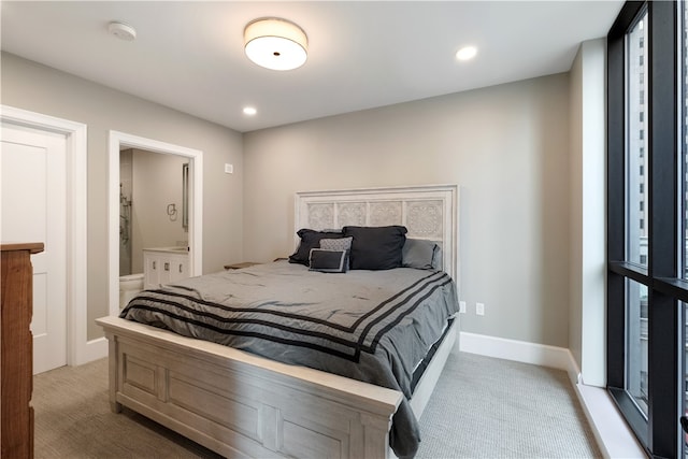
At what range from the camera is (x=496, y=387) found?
2273mm

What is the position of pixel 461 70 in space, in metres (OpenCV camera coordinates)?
(0.98, -1.33, 2.61)

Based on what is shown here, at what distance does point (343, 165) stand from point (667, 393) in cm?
307

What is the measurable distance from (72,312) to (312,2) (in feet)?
10.1

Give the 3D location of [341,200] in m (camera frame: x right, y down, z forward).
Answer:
(-0.03, -0.33, 3.57)

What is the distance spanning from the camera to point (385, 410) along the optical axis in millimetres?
1105

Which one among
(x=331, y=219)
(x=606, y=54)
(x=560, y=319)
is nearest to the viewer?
(x=606, y=54)

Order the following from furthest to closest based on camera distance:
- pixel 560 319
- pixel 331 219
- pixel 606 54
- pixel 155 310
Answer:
pixel 331 219 > pixel 560 319 > pixel 606 54 > pixel 155 310

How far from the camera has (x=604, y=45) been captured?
2.15 meters

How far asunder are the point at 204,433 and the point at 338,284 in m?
1.08

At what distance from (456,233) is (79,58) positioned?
3.43 m

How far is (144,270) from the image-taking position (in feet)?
14.7

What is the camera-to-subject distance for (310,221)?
378cm

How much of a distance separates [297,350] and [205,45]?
86.3 inches

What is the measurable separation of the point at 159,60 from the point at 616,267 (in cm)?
356

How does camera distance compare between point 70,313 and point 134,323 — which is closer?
point 134,323

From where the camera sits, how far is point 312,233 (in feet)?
10.8

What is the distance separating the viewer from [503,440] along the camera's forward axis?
5.61 ft

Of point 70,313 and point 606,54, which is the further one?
point 70,313

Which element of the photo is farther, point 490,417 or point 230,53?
point 230,53

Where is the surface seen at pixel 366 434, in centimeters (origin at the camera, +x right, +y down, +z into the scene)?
(8, 78, 118)

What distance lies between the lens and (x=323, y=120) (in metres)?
3.76

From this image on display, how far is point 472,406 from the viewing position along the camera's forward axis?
202 cm
